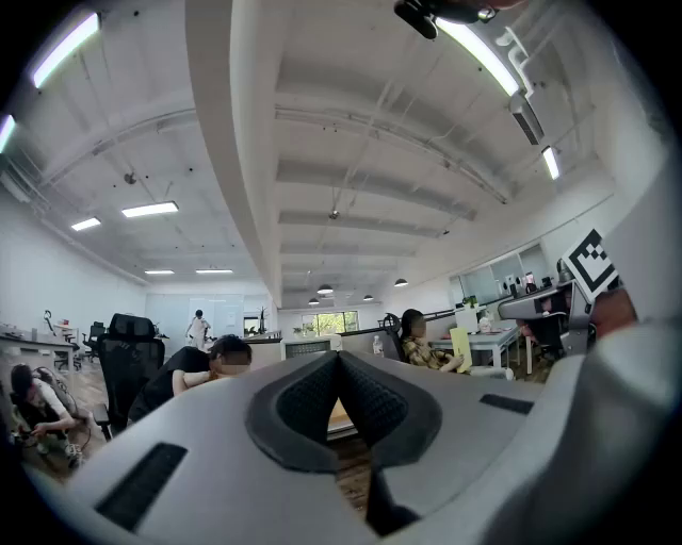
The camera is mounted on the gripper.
Q: Which has the lower depth value, the oven at pixel (308, 346) or the spot at (308, 310)?
A: The oven at pixel (308, 346)
Q: What is the range offset of the spot at (371, 208) behind the spot at (237, 154)?
A: 9.5 ft
Q: Which one is closer up, the spot at (388, 182) or the spot at (373, 248)?
A: The spot at (388, 182)
Q: Which is closest to the camera between the spot at (407, 224) and the spot at (291, 259)?
A: The spot at (407, 224)
Q: distance the oven at pixel (308, 346) and the spot at (291, 259)
A: 14.8 ft
